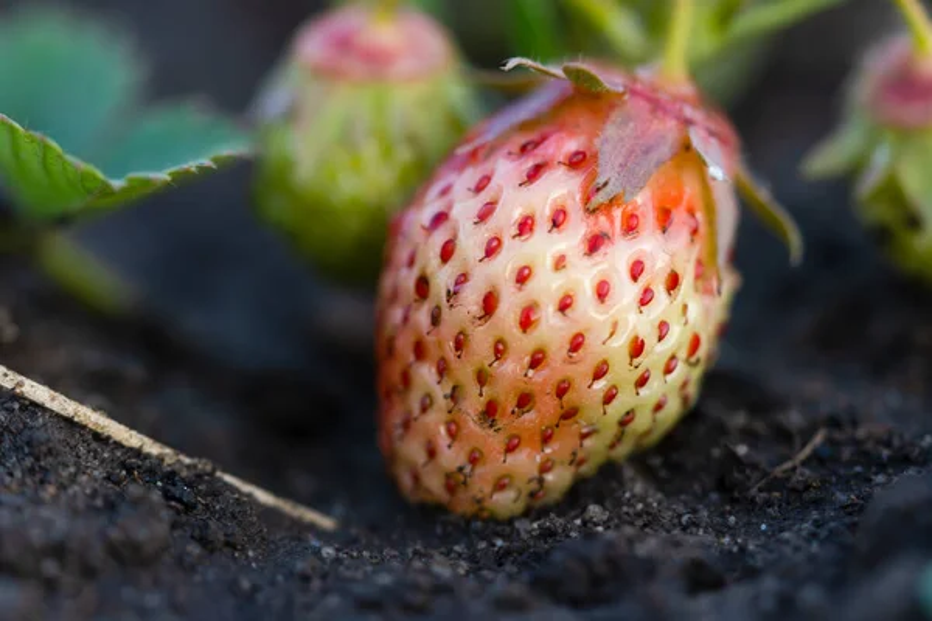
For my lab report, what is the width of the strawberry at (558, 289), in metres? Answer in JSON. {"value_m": 0.02}
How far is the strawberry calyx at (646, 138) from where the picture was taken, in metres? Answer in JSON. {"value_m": 0.11}
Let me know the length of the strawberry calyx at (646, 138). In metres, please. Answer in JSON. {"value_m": 0.02}
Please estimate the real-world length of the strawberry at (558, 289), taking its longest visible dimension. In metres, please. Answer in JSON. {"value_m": 0.03}
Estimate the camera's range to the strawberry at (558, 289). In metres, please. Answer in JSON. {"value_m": 0.10}
